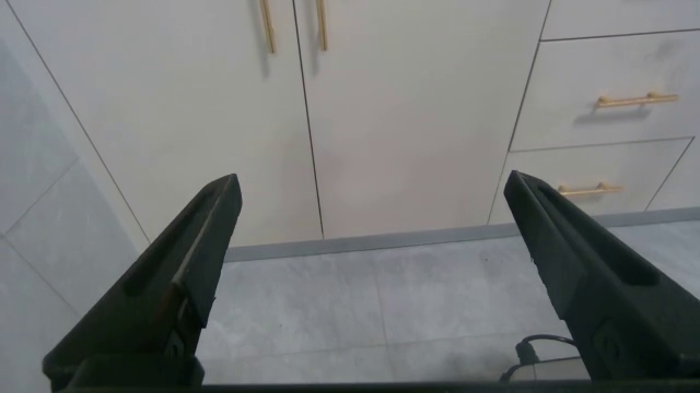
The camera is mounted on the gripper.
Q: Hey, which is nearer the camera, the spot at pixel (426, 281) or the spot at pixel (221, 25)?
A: The spot at pixel (221, 25).
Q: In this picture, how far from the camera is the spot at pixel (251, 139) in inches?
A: 26.7 in.
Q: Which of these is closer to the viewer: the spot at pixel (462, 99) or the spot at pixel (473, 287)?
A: The spot at pixel (462, 99).
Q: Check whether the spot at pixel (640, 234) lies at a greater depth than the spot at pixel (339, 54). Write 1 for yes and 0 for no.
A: 1
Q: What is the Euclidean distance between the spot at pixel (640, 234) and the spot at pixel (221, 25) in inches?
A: 46.8 in.
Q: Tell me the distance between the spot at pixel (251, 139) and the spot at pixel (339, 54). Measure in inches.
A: 9.1 in.
